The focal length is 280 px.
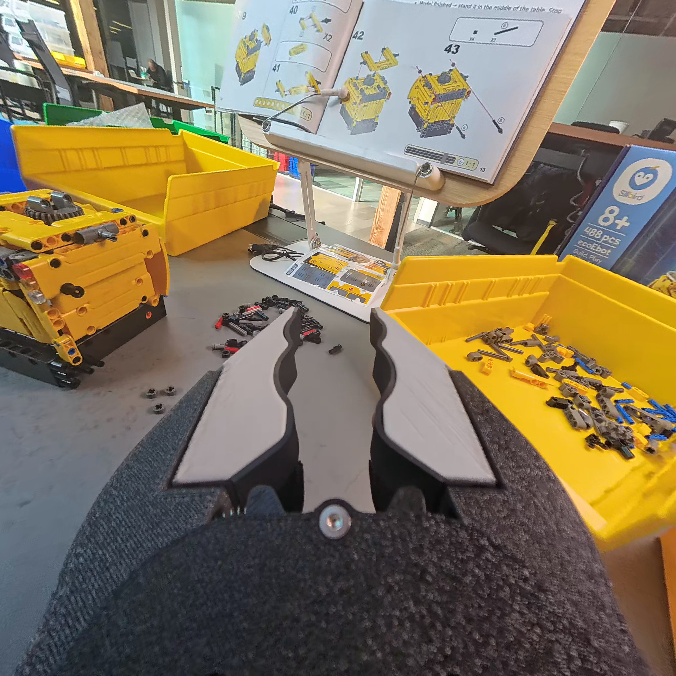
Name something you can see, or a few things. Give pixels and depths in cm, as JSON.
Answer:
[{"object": "yellow brick-built model", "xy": [80, 270], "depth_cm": 17.6}, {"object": "empty-looking yellow bin", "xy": [205, 205], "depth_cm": 38.8}, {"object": "blue box", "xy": [621, 212], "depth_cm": 32.9}, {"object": "grey table", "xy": [91, 457], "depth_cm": 17.0}, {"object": "booklet stand", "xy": [352, 163], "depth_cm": 29.4}]

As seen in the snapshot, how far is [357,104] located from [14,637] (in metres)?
0.421

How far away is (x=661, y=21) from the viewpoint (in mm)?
2175

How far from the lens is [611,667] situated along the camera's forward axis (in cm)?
3.9

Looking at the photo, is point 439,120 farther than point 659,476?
Yes

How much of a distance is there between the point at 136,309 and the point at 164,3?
6.980m

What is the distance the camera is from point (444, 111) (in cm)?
25.5

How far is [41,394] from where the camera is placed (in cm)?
19.5

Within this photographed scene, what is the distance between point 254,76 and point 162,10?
23.001ft

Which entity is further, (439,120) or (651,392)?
(651,392)

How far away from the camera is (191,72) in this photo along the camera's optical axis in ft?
15.168

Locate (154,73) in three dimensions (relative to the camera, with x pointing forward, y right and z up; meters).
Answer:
(4.448, -2.874, 4.150)

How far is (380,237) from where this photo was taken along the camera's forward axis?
8.684 ft

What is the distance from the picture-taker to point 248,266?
0.403 metres

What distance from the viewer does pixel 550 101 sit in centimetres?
23.3

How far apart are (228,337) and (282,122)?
244 millimetres

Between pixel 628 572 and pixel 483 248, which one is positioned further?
pixel 483 248

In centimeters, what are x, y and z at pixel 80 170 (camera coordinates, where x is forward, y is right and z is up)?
(40.8, -37.0, 24.1)
